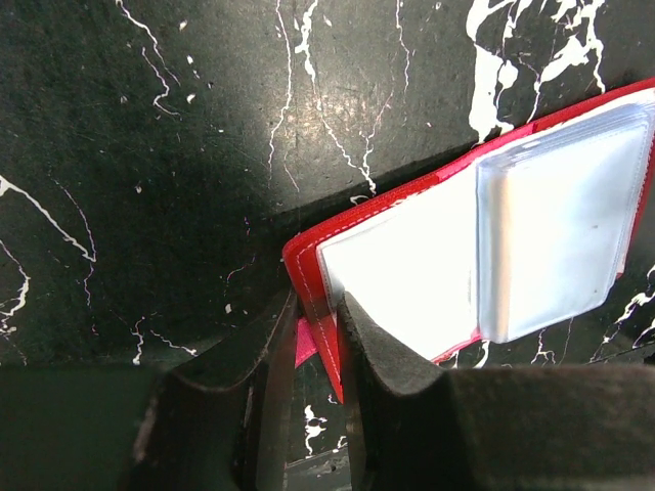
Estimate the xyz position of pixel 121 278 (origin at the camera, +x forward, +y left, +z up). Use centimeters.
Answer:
(12.4, 6.2, -0.9)

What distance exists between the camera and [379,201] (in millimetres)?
132

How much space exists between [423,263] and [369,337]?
0.205ft

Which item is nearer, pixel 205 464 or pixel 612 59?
pixel 205 464

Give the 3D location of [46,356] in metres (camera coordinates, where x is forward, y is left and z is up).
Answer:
(0.130, 0.090, -0.035)

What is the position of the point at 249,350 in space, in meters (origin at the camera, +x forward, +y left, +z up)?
(0.088, 0.016, -0.022)

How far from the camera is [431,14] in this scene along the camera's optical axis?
113 millimetres

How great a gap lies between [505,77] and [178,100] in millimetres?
103

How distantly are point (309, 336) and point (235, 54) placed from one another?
0.102 m

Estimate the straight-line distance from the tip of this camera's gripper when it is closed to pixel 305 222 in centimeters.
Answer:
3.1

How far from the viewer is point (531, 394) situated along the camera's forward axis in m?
0.033

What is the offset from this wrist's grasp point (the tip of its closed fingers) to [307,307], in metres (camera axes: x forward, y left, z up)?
(-0.007, 0.003, -0.002)

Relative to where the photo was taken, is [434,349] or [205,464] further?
[434,349]

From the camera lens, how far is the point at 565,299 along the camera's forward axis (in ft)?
0.589

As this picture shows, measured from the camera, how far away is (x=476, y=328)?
18.6cm

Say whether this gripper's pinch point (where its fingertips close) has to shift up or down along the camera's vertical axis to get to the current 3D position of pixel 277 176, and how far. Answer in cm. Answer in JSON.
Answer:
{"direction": "up", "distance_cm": 4.1}

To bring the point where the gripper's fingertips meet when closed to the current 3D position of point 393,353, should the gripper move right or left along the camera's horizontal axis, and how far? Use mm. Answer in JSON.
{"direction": "right", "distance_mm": 18}

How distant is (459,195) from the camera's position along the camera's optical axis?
140 mm

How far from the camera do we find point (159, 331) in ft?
0.456

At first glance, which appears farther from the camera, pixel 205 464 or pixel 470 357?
pixel 470 357

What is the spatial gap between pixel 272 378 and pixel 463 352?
15.2 centimetres

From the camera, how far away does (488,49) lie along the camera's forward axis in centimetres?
12.4

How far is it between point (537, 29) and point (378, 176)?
6.8 centimetres

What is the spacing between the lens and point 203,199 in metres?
0.119

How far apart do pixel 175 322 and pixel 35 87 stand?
0.080m

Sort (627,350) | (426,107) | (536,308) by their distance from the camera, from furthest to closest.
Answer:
(627,350)
(536,308)
(426,107)

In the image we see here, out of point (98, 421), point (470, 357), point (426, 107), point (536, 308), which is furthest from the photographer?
point (470, 357)
